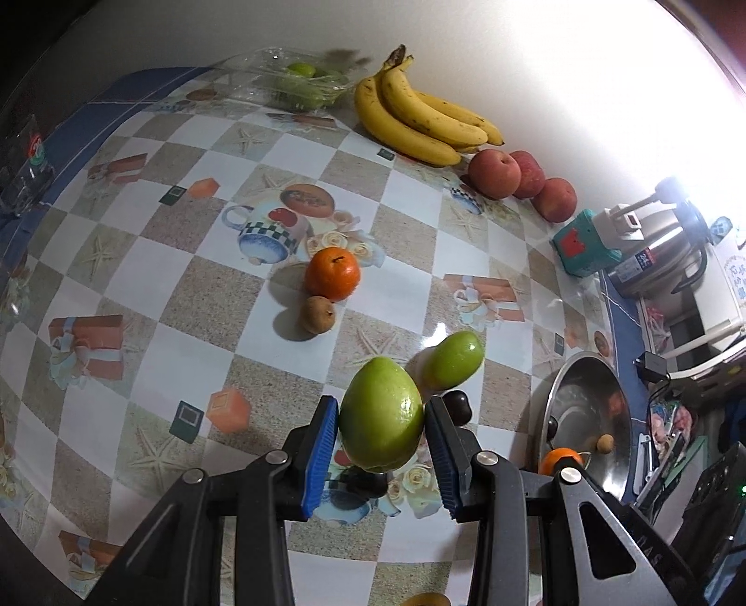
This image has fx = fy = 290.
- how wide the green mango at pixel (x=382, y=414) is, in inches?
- 1.4 inches.
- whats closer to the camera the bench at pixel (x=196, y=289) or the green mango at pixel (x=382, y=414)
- The green mango.
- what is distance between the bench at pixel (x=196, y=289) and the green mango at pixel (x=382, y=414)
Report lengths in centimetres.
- 16.9 centimetres.
